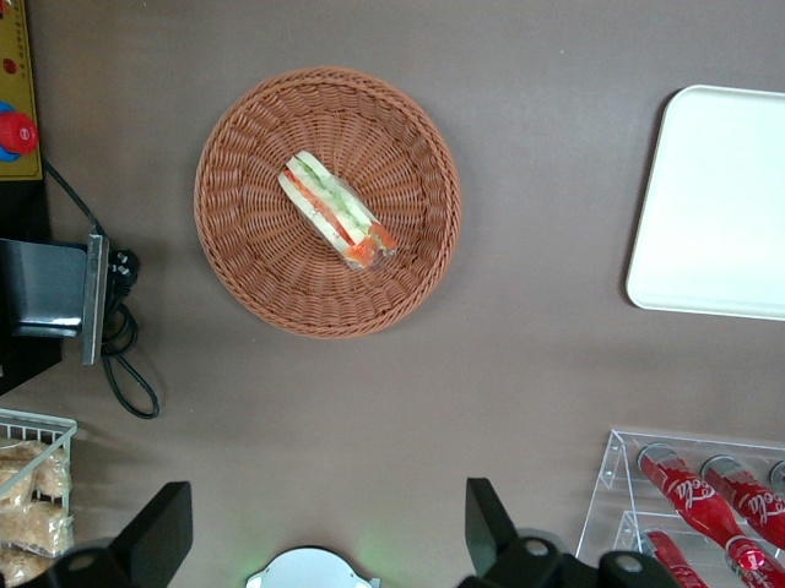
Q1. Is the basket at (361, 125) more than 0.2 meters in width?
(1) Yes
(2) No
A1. 1

